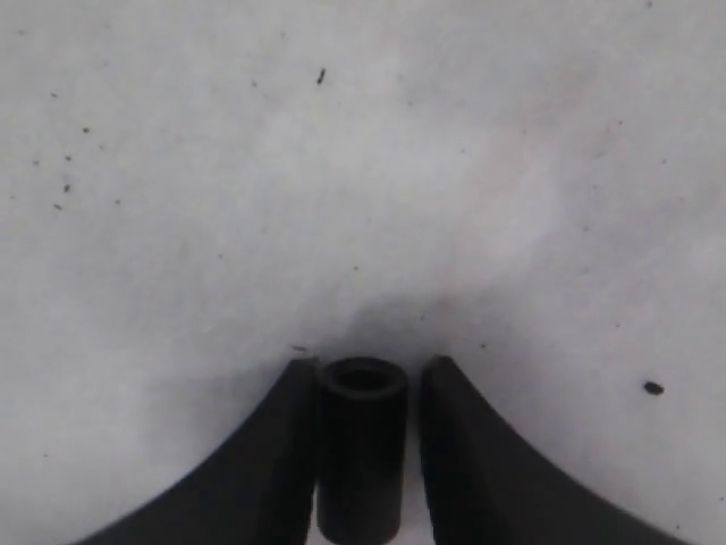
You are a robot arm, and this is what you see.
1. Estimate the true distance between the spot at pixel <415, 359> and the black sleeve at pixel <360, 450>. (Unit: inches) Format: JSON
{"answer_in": 1.0}
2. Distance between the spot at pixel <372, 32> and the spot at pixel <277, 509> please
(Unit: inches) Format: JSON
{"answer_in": 3.3}
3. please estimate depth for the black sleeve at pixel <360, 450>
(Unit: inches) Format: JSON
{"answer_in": 4.1}
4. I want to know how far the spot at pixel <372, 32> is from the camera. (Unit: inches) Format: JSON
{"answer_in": 4.2}
